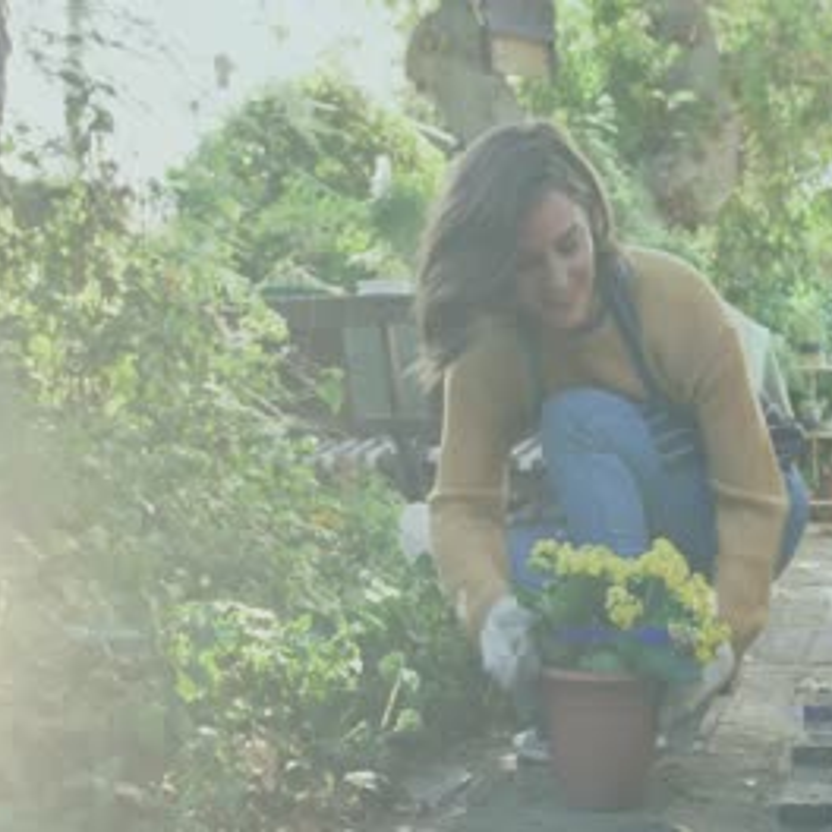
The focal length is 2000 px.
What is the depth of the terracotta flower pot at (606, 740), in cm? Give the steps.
Endpoints: (599, 673), (599, 811)
True size ≈ 24.3 cm
Size in the image = 811 - 673 = 138 px
Depth = focal length · true size / size in the image = 2000 · 24.3 / 138 = 352.2 cm
